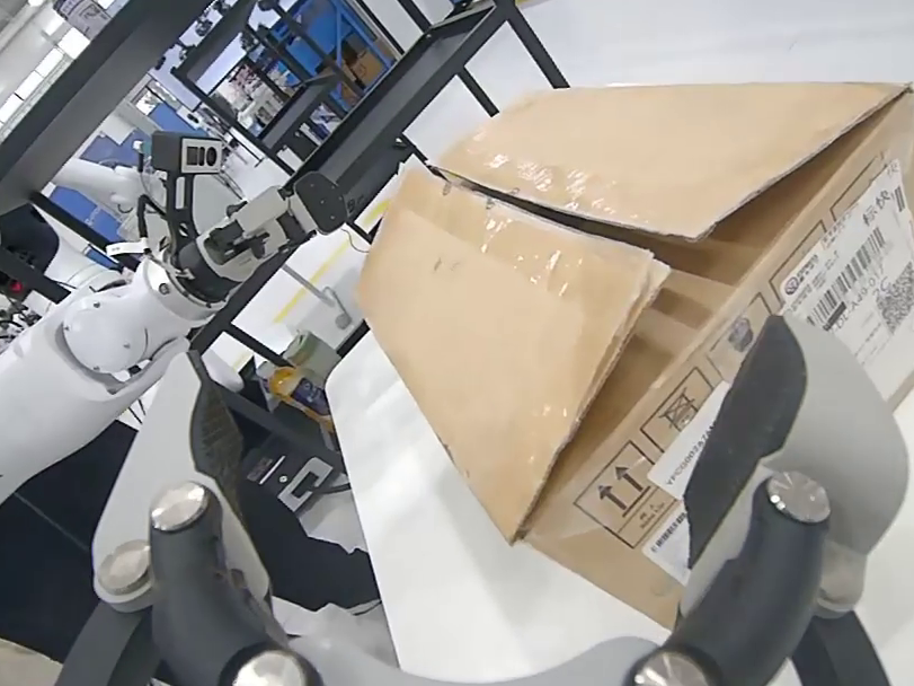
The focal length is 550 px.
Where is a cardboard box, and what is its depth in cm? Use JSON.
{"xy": [570, 299], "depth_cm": 23.0}
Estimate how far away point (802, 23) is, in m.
1.563
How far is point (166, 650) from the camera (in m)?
0.063
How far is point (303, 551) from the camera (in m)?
0.910
